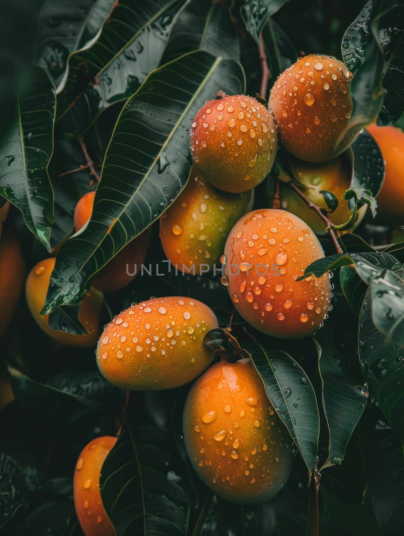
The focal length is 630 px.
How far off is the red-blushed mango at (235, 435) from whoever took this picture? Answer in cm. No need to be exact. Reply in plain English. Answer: The distance from the camera to the red-blushed mango at (235, 435) is 41 centimetres.
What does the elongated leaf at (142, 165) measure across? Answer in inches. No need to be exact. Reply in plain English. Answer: In reality, the elongated leaf at (142, 165) is 2 inches wide.
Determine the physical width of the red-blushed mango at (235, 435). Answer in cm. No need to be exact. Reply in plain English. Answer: A grasp on the red-blushed mango at (235, 435) requires a jaw opening of about 7 centimetres.
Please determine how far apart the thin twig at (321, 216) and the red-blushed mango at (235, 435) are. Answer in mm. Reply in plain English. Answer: A straight line from the thin twig at (321, 216) to the red-blushed mango at (235, 435) would be 162 millimetres long.
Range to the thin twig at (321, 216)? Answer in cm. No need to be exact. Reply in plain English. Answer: The thin twig at (321, 216) has a depth from the camera of 44 centimetres.
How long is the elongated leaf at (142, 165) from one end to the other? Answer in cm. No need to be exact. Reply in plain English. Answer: The span of the elongated leaf at (142, 165) along its longest direction is 21 centimetres.
